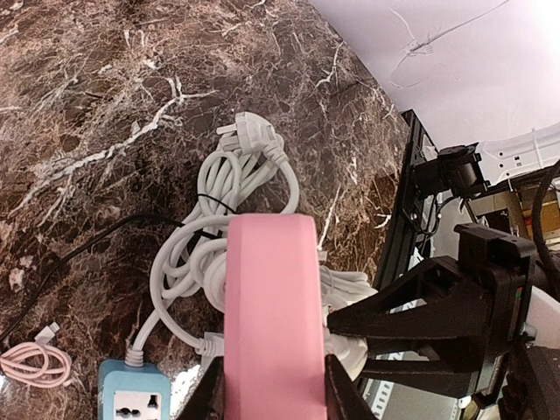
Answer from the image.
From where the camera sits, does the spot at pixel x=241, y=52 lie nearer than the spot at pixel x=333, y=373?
no
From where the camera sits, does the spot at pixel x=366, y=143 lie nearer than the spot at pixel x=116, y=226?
no
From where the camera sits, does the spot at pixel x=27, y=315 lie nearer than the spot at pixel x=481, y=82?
yes
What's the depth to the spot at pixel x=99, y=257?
0.196 m
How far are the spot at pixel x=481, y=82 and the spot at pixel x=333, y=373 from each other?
0.705 m
